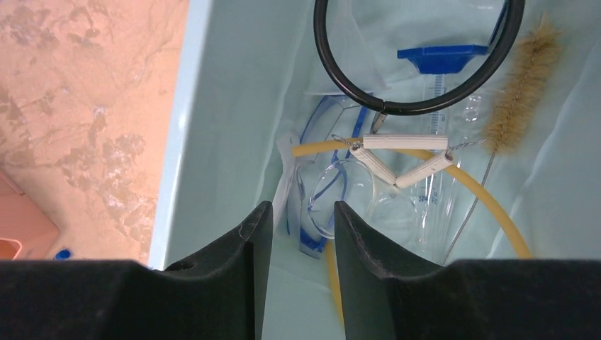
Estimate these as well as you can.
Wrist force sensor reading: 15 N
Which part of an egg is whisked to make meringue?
The egg white

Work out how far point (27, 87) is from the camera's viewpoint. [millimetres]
~344 mm

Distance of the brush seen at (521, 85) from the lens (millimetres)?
~213 mm

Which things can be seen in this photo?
A pale bin holds a bristly brush, yellowish tubing, clear labware, a black ring and a triangle of pale tubes on wire.

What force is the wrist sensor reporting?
The wrist sensor is reporting 15 N.

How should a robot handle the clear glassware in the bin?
Gently, with a light grip

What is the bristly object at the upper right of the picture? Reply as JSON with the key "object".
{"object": "brush"}

